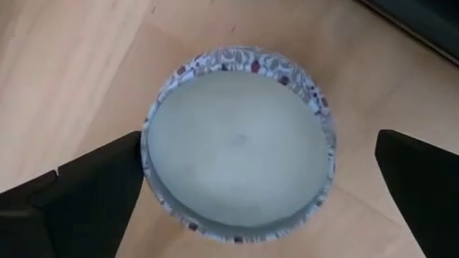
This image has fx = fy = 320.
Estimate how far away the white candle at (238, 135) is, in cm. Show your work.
True size ~ 6.0 cm
Endpoints: (238, 46), (238, 242)
Size in the image = 242 - 46 = 196 px
Depth = focal length * true size / size in the image = 320 * 6.0 / 196 = 9.8 cm
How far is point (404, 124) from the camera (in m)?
0.122
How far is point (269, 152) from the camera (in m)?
0.098
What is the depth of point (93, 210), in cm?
7.3
